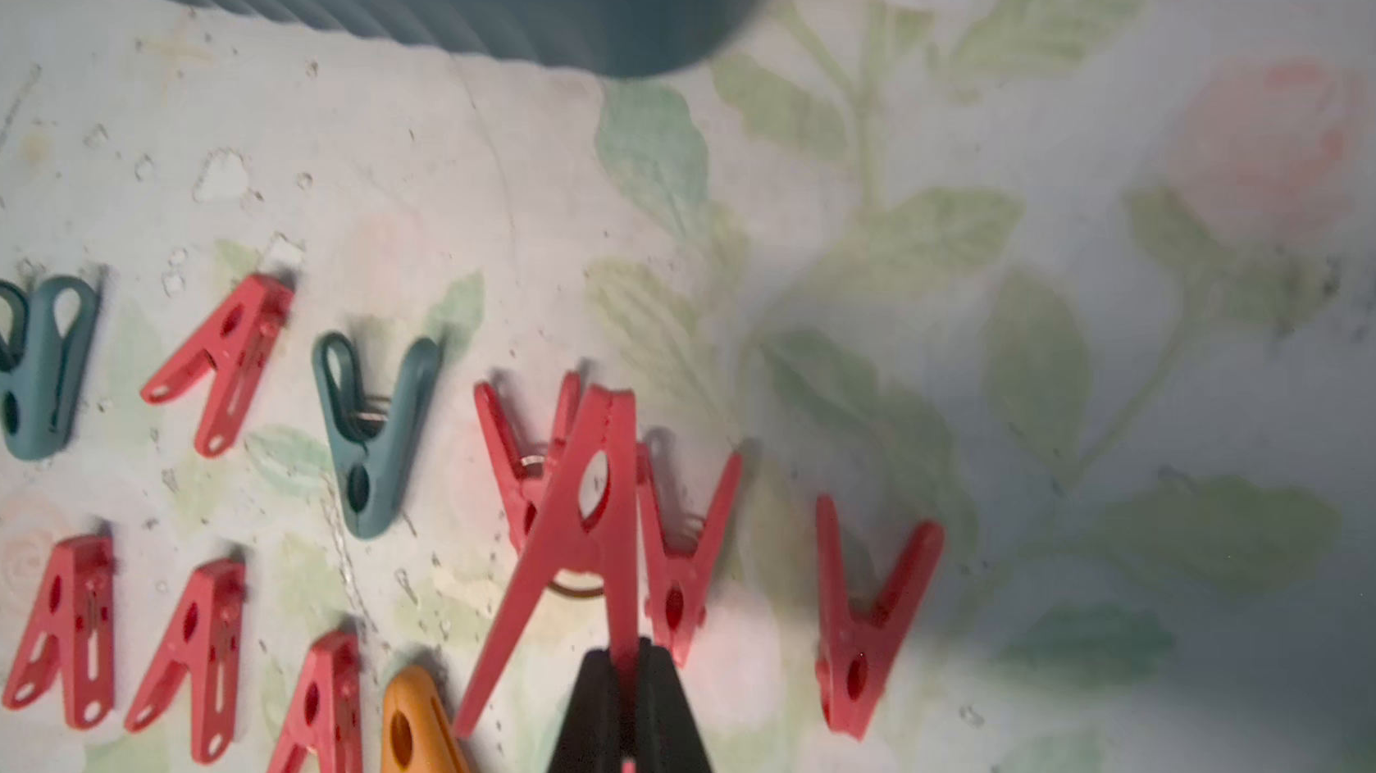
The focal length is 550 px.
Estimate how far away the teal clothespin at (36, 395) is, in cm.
17.1
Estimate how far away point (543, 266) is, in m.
0.172
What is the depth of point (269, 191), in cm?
18.8
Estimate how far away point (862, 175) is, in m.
0.159
